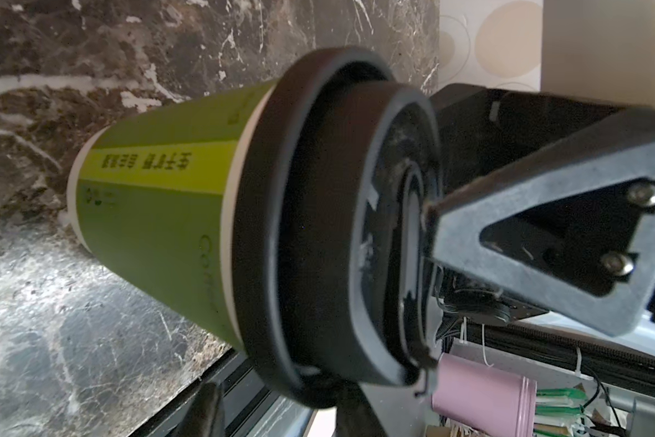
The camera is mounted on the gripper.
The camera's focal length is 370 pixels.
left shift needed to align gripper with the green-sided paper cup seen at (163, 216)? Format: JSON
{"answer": true}
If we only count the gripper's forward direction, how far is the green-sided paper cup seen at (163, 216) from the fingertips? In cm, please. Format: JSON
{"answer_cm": 2.0}
